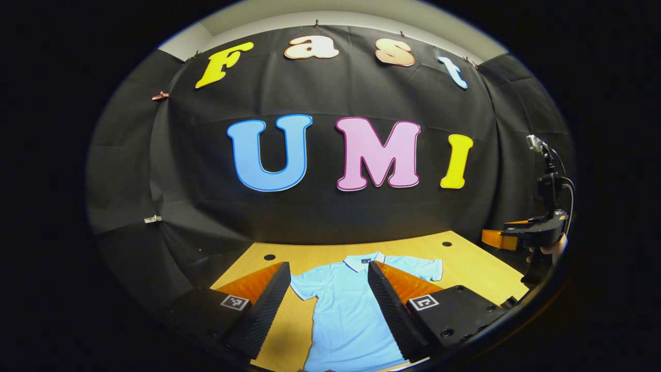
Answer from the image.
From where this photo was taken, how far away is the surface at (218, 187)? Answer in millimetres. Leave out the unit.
568

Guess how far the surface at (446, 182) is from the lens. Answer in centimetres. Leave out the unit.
64.3

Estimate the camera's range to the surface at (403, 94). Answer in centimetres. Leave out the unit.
55.5

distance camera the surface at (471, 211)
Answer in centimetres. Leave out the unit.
67.5

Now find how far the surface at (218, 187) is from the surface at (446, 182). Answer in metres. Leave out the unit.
0.993

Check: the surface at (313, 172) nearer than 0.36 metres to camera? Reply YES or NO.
NO.

